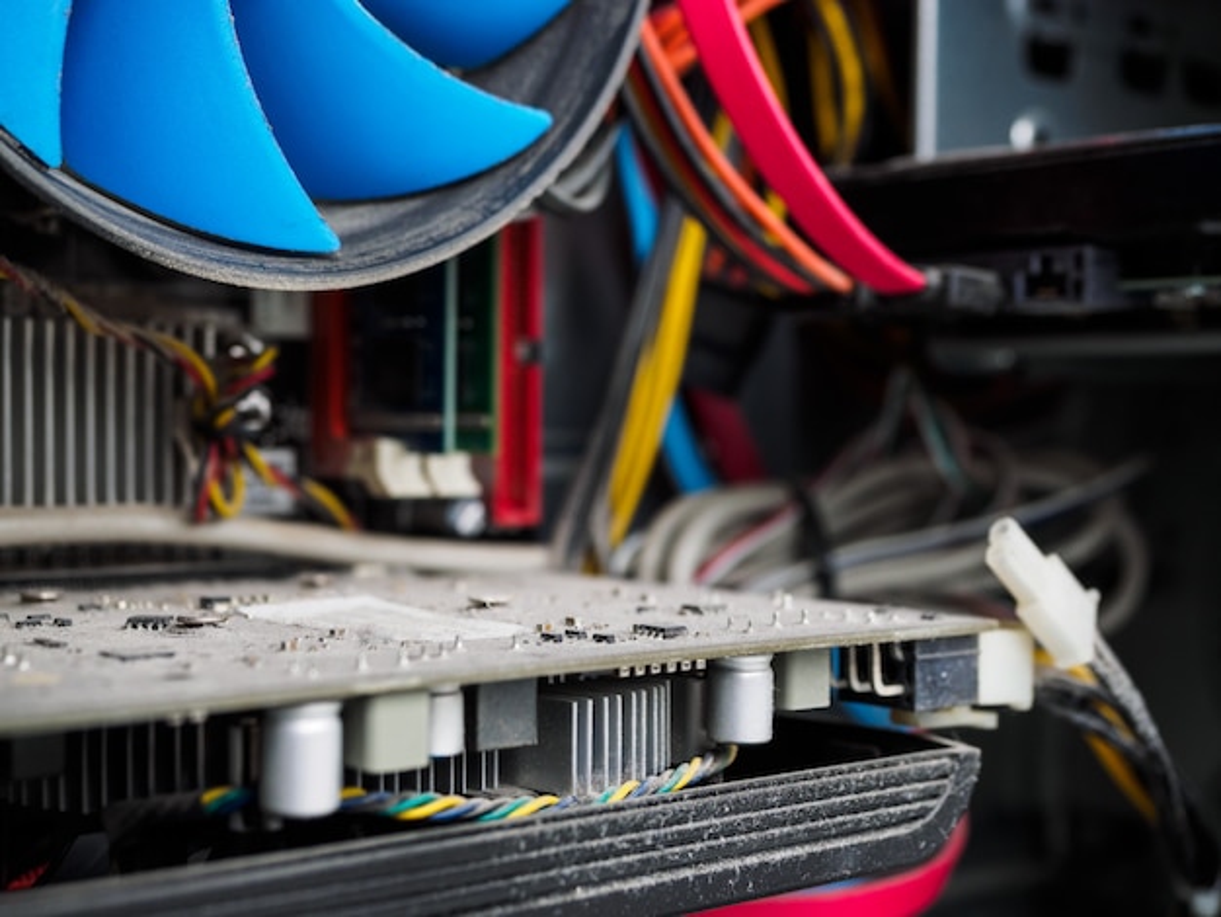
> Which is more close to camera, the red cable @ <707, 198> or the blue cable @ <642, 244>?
That's the red cable.
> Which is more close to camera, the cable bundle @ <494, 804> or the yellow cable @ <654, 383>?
That's the cable bundle.
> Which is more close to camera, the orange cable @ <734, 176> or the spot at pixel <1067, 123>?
That's the orange cable @ <734, 176>.
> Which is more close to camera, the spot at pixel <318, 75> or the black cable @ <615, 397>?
That's the spot at pixel <318, 75>.
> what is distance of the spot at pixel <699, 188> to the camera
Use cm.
That's 37.7 cm.
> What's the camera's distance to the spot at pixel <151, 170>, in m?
Depth: 0.318 m.
